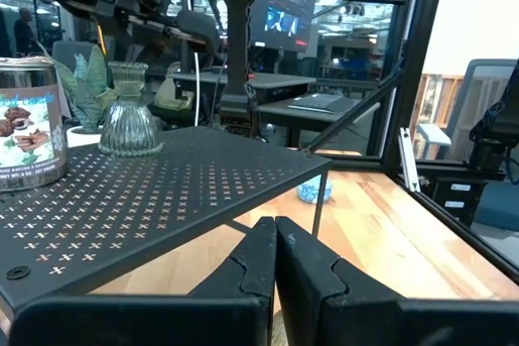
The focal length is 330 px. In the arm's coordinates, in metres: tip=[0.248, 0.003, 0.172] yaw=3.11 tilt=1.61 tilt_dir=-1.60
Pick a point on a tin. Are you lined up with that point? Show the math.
Tin: pixel (6, 120)
Where the gripper would land if lowered vertically: below the image
Error right in the image ≈ -0.175 m
Error up in the image ≈ 0.126 m
Image right, in the arm's axes = (cos(yaw), sin(yaw)) = (cos(3.11), sin(3.11)) = (-1.000, 0.032)
Image up, in the arm's axes = (-sin(yaw), cos(yaw)) = (-0.032, -1.000)
Move = error right × image right + error up × image up = -0.175 × (-1.000, 0.032) + 0.126 × (-0.032, -1.000) = (0.171, -0.132) m
Target = tip + move = (0.248, 0.003) + (0.171, -0.132) = (0.419, -0.129) m
Length of the move = √(0.171² + (-0.132)²) = 0.216 m
Lined up (within 0.02 m)? 0.216 ≥ 0.02, so no
